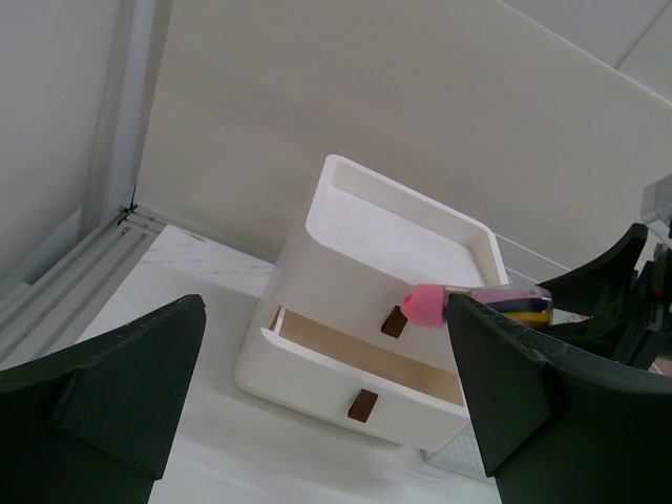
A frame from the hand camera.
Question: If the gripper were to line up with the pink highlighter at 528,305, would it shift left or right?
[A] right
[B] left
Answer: A

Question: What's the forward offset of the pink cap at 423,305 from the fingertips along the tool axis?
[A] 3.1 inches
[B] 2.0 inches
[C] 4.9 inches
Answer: C

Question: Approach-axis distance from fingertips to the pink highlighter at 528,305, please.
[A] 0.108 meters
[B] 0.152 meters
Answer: A

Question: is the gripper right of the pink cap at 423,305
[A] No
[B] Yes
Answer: A

